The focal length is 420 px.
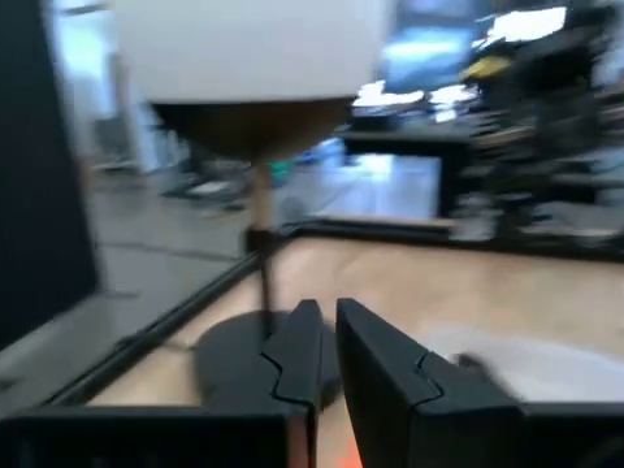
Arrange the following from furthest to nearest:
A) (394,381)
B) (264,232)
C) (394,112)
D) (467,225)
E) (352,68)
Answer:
1. (394,112)
2. (467,225)
3. (264,232)
4. (352,68)
5. (394,381)

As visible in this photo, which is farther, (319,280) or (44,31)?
(44,31)

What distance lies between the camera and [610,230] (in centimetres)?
67.0

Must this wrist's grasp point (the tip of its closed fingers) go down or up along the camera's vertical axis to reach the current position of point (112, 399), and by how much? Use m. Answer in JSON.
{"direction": "down", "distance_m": 0.129}

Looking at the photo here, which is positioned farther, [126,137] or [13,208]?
[126,137]

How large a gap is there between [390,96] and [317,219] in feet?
1.869

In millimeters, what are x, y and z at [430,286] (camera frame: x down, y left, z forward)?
(71, -159, 579)

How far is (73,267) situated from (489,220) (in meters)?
2.430

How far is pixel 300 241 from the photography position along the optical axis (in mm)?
782

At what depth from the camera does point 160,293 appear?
2620mm

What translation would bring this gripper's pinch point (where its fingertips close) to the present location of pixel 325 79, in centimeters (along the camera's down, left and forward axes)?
(-11.4, -0.5, 14.8)

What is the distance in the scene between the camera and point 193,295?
530 millimetres

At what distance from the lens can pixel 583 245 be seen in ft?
2.165

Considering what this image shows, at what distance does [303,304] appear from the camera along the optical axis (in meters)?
0.102

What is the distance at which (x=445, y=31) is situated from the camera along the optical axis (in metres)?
1.370

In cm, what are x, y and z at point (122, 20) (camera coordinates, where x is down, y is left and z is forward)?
(-12.8, 11.3, 24.4)

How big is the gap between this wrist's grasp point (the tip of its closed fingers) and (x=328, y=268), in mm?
540

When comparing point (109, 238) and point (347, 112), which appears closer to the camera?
point (347, 112)

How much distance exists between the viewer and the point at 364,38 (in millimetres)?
273

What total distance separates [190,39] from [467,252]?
0.583 m

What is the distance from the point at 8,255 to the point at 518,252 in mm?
2257

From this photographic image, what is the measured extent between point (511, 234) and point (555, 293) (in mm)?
158

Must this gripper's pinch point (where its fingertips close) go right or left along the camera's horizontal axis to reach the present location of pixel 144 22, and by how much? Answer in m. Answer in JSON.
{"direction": "left", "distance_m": 0.099}

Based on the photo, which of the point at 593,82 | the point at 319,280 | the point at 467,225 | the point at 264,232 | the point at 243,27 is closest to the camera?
the point at 243,27

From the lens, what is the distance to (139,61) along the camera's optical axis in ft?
0.818

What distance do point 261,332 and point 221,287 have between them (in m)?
0.197

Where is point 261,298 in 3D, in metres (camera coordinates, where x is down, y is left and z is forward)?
(0.058, 0.046, 0.378)
